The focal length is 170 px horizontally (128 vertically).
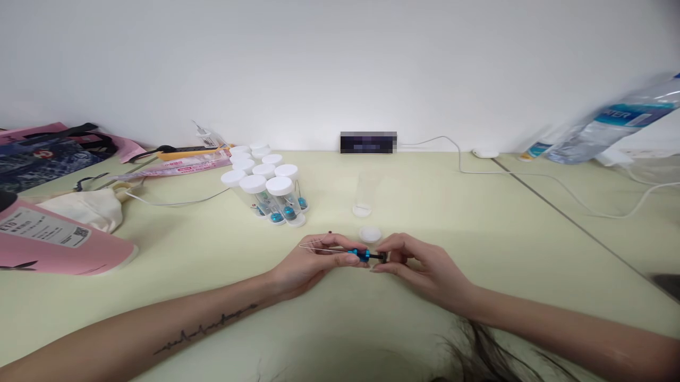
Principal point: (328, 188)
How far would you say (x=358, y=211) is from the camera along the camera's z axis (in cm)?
31.9

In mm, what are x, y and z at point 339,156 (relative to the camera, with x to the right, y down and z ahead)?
(29, -114, 447)

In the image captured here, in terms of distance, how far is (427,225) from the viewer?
314mm

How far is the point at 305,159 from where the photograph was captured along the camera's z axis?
0.44m

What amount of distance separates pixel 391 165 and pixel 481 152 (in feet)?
0.92

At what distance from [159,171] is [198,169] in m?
0.08

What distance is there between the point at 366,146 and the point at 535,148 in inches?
15.94

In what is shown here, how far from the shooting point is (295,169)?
24.2 centimetres

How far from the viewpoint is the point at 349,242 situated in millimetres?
217

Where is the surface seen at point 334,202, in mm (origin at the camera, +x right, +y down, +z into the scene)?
(13, 36, 336)

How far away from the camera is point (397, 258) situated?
0.22m

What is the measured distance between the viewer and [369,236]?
27.5 cm

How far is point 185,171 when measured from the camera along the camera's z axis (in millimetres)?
455

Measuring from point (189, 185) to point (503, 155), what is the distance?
84.2 centimetres

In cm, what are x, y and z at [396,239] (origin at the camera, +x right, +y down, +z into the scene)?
(7.8, 7.8, 19.3)

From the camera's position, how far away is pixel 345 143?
46.0cm

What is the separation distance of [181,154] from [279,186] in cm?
51.0

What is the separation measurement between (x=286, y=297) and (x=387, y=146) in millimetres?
460
